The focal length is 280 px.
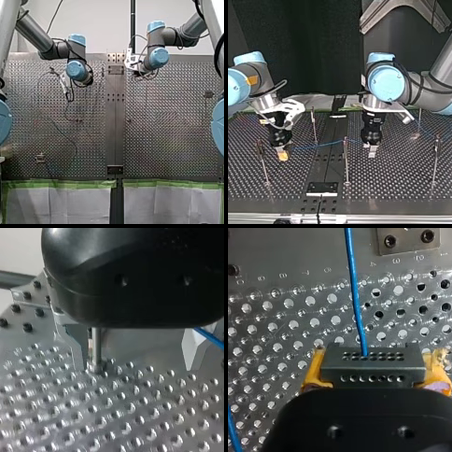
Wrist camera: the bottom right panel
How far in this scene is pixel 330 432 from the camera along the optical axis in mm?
74

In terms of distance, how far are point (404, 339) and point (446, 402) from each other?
7.04 inches

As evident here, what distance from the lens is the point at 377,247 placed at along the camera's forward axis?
0.24 metres

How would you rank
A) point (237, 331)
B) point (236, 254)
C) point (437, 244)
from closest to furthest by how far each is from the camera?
point (437, 244) → point (236, 254) → point (237, 331)

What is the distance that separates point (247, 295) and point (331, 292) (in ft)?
0.26

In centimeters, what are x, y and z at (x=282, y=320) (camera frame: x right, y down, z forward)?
(-5.3, -1.8, 27.0)

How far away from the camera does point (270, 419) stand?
0.999ft

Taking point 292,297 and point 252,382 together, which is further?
point 252,382

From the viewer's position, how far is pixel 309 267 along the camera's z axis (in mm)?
252

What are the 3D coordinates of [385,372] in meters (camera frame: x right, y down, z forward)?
(0.018, 0.013, 0.113)

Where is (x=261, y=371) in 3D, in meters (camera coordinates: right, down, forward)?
(-0.078, 0.031, 0.290)

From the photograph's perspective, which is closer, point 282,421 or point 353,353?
point 282,421

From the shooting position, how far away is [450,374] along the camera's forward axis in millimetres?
259

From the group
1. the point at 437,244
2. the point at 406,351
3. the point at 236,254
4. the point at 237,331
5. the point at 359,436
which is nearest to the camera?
the point at 359,436

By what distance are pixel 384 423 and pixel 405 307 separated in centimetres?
18.8

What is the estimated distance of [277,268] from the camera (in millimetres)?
256

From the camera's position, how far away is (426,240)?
22.4cm

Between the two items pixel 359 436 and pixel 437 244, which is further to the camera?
pixel 437 244

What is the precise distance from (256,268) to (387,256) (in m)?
0.12

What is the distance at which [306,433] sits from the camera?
7.3cm

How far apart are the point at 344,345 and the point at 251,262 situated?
11.0 centimetres

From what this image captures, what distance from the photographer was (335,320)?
0.26 metres

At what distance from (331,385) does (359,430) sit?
0.154ft
